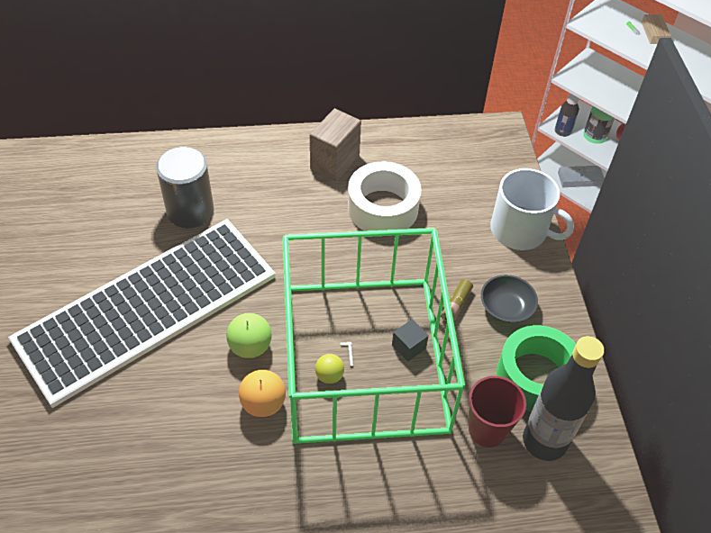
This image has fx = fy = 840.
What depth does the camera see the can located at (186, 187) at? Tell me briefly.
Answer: Estimated at 122 cm.
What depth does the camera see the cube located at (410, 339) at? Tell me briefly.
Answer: Estimated at 115 cm.
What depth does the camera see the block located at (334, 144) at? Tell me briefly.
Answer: Estimated at 130 cm.
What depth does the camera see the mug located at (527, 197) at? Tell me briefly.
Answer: Estimated at 132 cm.
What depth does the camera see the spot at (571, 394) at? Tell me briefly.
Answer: Estimated at 96 cm.
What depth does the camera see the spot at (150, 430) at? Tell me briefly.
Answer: Estimated at 109 cm.
